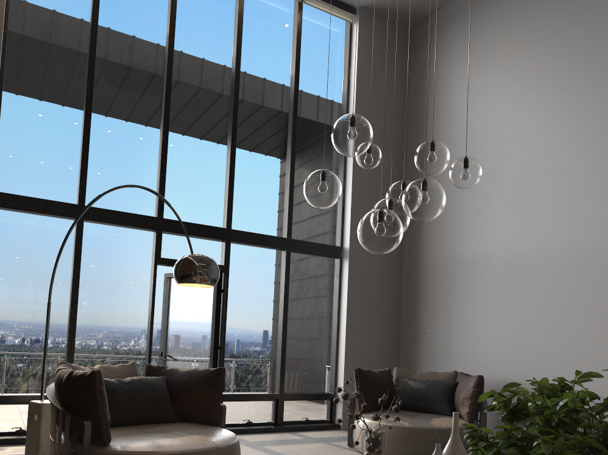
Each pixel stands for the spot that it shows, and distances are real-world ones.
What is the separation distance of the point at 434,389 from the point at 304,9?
548 centimetres

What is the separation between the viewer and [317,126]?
780 cm

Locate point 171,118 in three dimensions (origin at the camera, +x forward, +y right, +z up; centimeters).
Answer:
(671, -159, 129)

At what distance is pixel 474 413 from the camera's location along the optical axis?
17.2 feet

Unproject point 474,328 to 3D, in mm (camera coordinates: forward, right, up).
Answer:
(6454, 2099, -1233)

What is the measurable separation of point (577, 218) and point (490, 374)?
199 cm

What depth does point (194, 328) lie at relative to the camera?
6.65 meters

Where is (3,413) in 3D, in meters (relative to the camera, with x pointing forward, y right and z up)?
(5.20, -3.06, -1.87)

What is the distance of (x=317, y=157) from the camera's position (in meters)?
7.70

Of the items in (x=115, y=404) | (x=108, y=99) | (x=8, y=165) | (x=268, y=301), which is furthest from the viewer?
(x=268, y=301)

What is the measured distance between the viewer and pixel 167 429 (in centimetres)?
396

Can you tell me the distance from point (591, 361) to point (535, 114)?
9.33 feet

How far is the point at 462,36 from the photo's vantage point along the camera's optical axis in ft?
24.9

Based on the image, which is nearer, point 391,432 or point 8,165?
point 391,432

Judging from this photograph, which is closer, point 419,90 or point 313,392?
point 313,392

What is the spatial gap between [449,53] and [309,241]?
3.20 meters

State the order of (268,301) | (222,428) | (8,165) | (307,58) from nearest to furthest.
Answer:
(222,428)
(8,165)
(268,301)
(307,58)

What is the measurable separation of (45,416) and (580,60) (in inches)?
247

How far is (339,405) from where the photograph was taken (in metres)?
7.00

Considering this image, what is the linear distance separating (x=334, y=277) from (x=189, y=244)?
13.0ft

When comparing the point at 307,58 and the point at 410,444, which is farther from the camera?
the point at 307,58

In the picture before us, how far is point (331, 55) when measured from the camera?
8.11m

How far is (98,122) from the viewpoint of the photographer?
6.27 meters
